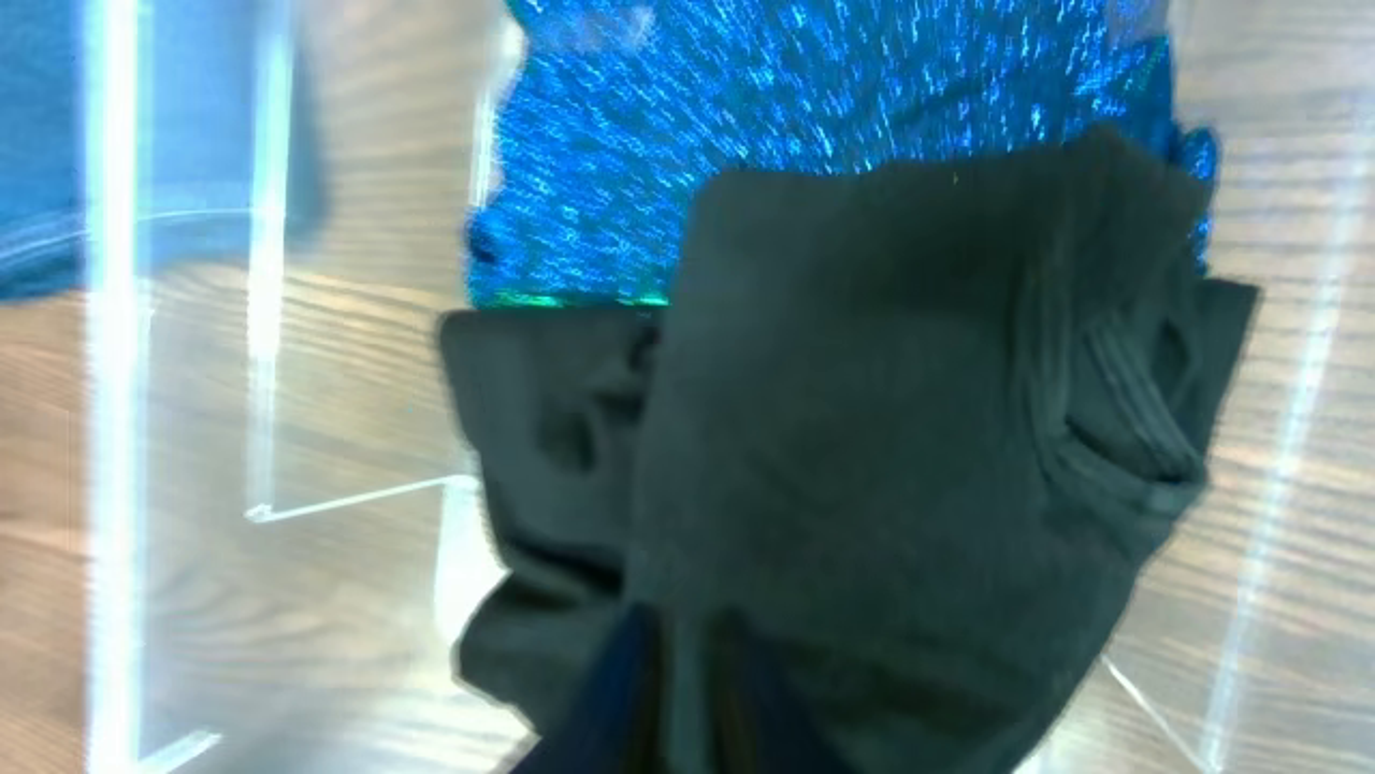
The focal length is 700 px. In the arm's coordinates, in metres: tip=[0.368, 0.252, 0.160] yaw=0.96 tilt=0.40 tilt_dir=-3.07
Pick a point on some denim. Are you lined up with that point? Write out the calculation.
Denim: pixel (198, 33)
Where the gripper would land: (775, 474)
Offset right in the picture ~ -0.239 m
Offset up in the picture ~ 0.151 m
Picture right, in the arm's axes = (cos(yaw), sin(yaw)) = (cos(0.96), sin(0.96)) = (0.574, 0.819)
Picture up, in the arm's axes = (-sin(yaw), cos(yaw)) = (-0.819, 0.574)
Move = offset right * picture right + offset up * picture up = -0.239 * (0.574, 0.819) + 0.151 * (-0.819, 0.574) = (-0.261, -0.109) m
New position = tip + move = (0.368, 0.252) + (-0.261, -0.109) = (0.107, 0.143) m
Length of the move = sqrt((-0.261)**2 + (-0.109)**2) = 0.283 m
Lined up (within 0.02 m)? 0.283 >= 0.02, so no
